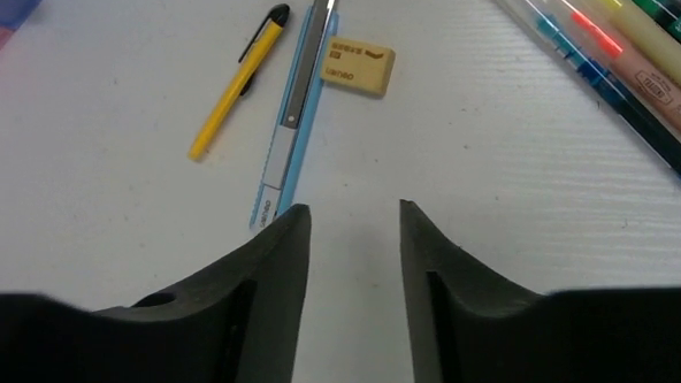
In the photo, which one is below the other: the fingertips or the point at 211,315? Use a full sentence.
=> The point at 211,315 appears below the fingertips in the photo.
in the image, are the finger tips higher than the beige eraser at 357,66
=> No.
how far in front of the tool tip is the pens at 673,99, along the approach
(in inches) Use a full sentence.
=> Along the tool axis, the pens at 673,99 sit beyond the tool tip by 2.0 inches.
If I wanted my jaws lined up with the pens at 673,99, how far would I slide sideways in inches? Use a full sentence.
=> Measured sideways from the fingers, the position of the pens at 673,99 is 5.0 inches right.
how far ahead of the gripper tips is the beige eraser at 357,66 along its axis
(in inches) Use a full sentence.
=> The forward distance from the fingertips along the tool axis to the beige eraser at 357,66 is 3.6 inches.
